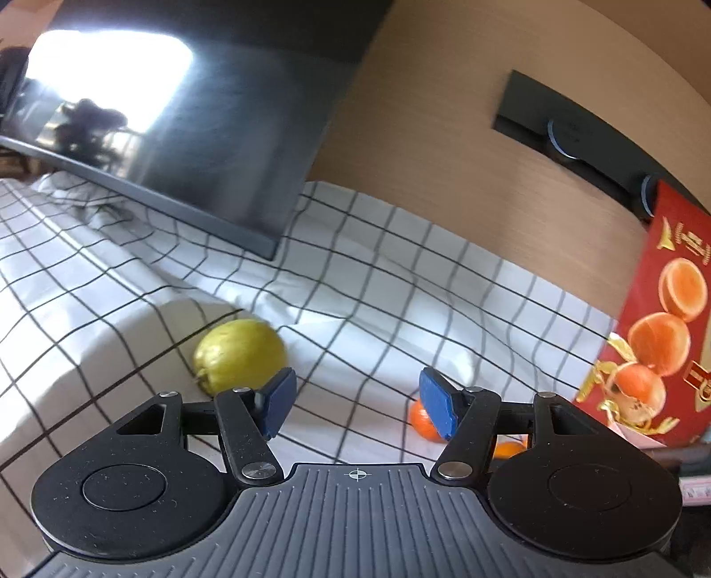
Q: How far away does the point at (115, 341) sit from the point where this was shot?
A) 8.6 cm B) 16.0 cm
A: B
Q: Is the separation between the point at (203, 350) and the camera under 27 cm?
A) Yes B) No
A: A
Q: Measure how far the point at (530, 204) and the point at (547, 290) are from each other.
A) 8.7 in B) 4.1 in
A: B
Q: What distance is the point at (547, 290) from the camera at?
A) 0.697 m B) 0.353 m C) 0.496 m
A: B
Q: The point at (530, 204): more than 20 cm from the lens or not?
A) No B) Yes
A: B
